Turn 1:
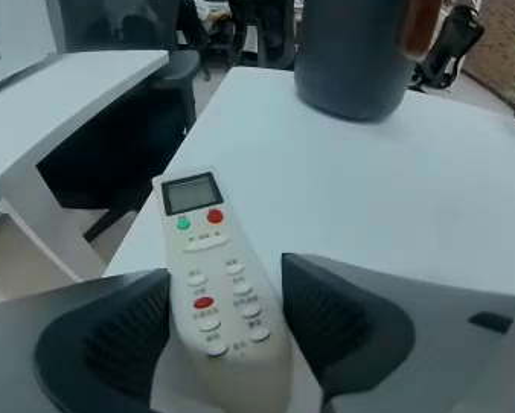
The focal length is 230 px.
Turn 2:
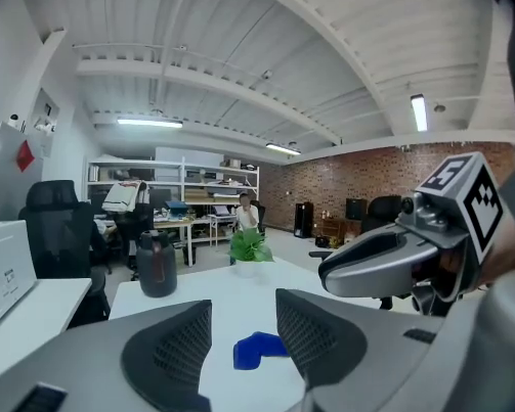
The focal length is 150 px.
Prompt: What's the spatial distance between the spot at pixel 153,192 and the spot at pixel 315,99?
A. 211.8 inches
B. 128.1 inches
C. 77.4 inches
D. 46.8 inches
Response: B.

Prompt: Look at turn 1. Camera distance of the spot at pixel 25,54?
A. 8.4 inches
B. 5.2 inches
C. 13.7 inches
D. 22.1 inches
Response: A.

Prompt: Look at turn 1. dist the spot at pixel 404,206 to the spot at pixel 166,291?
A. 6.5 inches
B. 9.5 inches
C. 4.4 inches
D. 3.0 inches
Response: A.

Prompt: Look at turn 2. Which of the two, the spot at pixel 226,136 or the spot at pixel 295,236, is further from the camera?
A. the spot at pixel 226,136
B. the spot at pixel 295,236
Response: B.

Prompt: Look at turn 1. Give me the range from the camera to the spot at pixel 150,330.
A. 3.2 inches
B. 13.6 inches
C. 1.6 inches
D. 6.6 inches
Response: A.

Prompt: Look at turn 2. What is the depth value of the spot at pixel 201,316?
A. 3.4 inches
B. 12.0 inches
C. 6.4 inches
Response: A.

